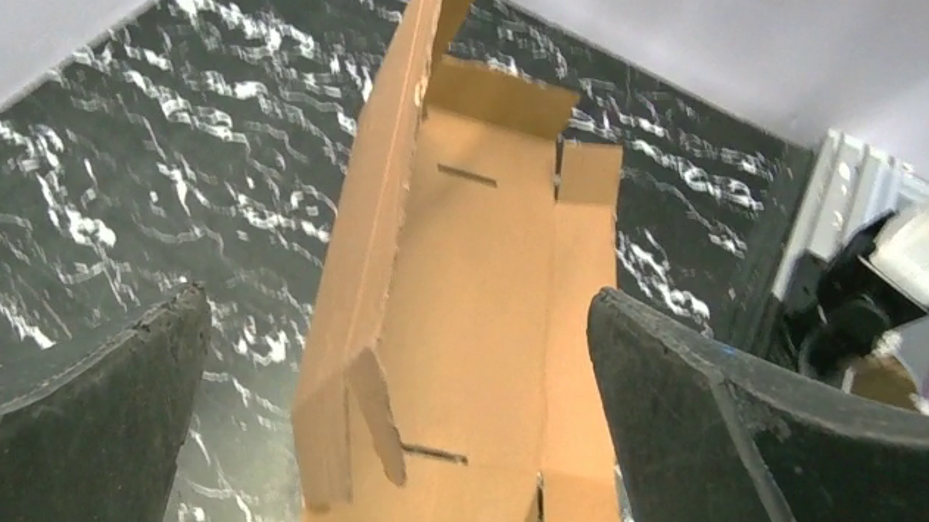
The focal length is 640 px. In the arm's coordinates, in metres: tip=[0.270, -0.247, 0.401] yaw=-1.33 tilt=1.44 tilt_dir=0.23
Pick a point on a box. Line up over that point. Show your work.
Box: pixel (451, 433)
Spot straight below the gripper: (335, 516)
Offset right in the image ≈ 0.090 m
Offset up in the image ≈ 0.064 m
Image right, in the arm's axes = (cos(yaw), sin(yaw)) = (cos(-1.33), sin(-1.33)) = (0.238, -0.971)
Image up, in the arm's axes = (-sin(yaw), cos(yaw)) = (0.971, 0.238)
Move = offset right * image right + offset up * image up = 0.090 * (0.238, -0.971) + 0.064 * (0.971, 0.238) = (0.084, -0.072) m
New position = tip + move = (0.270, -0.247) + (0.084, -0.072) = (0.354, -0.319) m
Length of the move = sqrt(0.084^2 + (-0.072)^2) = 0.111 m
Lined up to begin with (within 0.02 m)? 0.111 >= 0.02, so no
